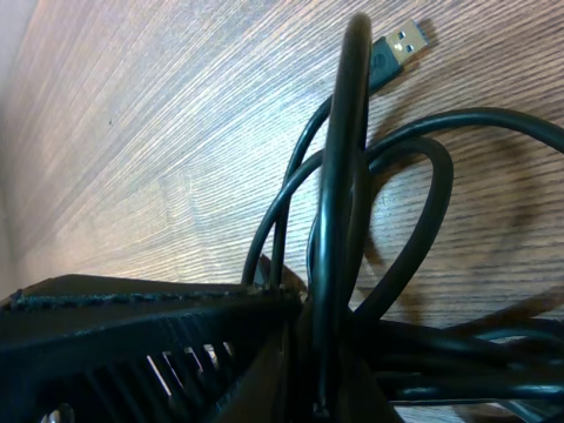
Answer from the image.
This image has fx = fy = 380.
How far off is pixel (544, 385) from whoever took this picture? It's roughly 82 mm from the lens.
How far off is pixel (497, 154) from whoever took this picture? It's roughly 125 mm from the lens.
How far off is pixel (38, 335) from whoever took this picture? It's roughly 87 mm from the lens.
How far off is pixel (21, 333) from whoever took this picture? It's roughly 89 mm from the lens.
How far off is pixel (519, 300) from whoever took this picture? It's roughly 124 mm from the lens.
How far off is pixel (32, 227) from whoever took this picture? It's roughly 619 mm from the lens.
